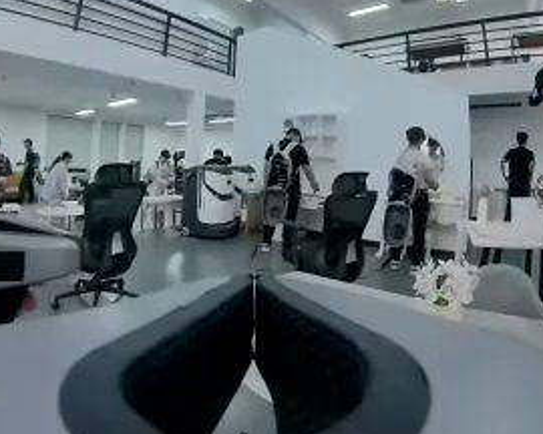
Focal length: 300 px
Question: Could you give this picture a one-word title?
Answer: Workspace

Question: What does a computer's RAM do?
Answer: Temporarily holds data in use

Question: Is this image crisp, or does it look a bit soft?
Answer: A bit soft and blurry

Question: I'd like the distance from the camera to the surface at [421, 93]. Report lengths in metres.
Answer: 3.52

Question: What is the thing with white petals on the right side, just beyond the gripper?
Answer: It's a small bunch of white flowers.

Question: Relative to the camera, is the surface at [391, 23] nearer than the surface at [210, 240]? Answer yes or no.
Answer: no

Question: depth of the surface at [336, 117] relative to the distant black office chair near [105, 222], how much more
Report lengths in metres.
Answer: 2.07

